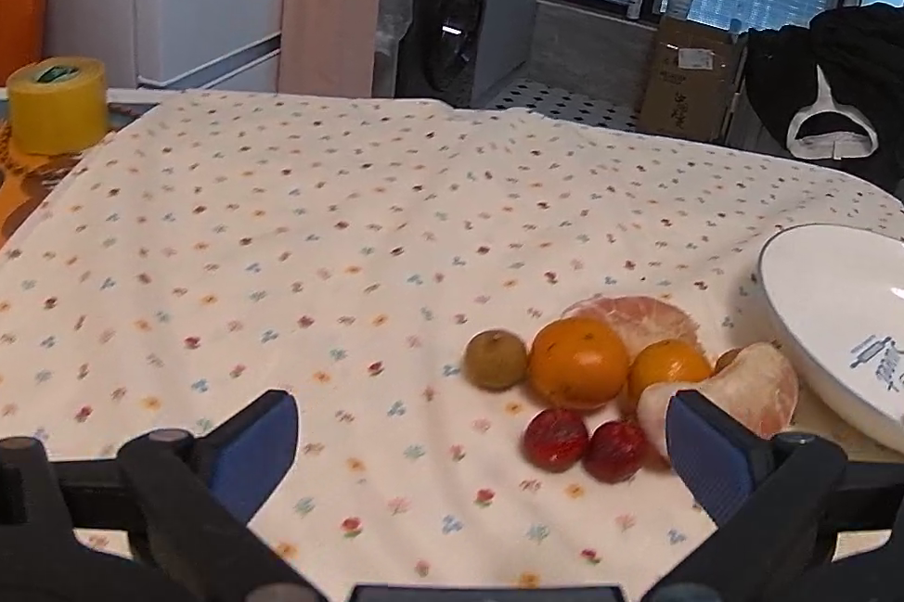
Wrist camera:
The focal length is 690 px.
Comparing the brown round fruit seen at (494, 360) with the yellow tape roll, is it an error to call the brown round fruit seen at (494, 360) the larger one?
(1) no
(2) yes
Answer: (2) yes
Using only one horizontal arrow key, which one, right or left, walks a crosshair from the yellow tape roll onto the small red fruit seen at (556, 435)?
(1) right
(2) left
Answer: (1) right
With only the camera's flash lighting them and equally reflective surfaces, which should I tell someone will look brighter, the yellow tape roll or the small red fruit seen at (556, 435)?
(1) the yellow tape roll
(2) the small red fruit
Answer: (2) the small red fruit
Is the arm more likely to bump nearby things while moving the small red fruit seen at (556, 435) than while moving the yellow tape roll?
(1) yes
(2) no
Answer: (2) no
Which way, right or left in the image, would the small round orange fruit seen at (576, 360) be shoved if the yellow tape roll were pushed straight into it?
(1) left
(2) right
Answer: (2) right
